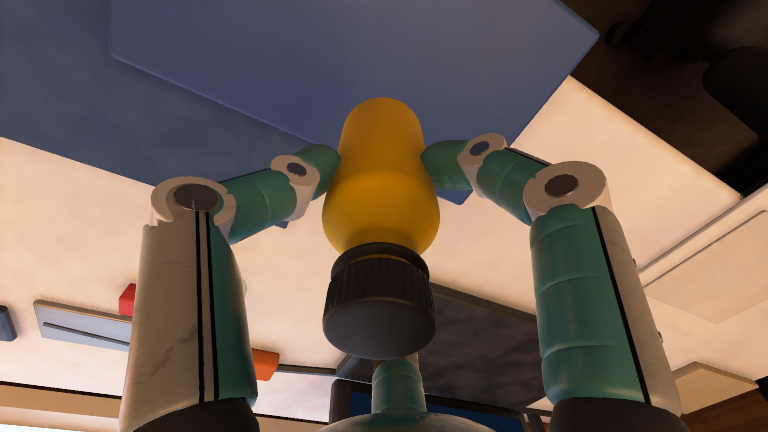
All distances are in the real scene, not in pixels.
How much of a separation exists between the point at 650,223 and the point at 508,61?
1.101 feet

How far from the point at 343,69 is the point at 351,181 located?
17.0 centimetres

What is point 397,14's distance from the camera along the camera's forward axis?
21.6 centimetres

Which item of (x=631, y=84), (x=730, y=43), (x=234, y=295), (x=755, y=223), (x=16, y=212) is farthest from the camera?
(x=631, y=84)

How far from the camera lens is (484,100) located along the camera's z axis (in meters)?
0.257

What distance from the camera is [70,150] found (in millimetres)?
292

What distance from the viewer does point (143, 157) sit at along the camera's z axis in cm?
29.9

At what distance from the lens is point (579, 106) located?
306 millimetres

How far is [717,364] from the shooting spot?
693mm

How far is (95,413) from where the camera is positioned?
73.4 centimetres

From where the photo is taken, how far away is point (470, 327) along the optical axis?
19.78 inches

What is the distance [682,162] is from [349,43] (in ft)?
1.295

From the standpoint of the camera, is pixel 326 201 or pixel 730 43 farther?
pixel 730 43

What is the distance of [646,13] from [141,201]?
1.216 meters

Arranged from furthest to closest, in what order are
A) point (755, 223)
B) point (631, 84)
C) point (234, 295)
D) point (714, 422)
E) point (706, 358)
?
point (714, 422)
point (631, 84)
point (706, 358)
point (755, 223)
point (234, 295)

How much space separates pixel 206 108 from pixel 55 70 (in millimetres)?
113

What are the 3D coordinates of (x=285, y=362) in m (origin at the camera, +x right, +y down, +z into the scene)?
(-0.190, 0.282, 0.595)

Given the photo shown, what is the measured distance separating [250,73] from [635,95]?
1.283 meters

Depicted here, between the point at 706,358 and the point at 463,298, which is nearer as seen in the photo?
the point at 463,298

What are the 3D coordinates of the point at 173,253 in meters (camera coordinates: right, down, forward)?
(-0.042, 0.007, 0.061)

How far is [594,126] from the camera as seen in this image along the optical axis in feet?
1.050

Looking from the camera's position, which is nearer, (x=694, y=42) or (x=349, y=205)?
(x=349, y=205)

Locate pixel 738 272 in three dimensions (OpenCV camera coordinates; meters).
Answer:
(0.533, 0.085, 0.465)
